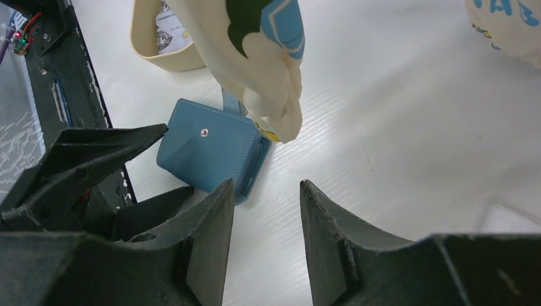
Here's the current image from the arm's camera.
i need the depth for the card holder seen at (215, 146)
25.9 cm
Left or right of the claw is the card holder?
left
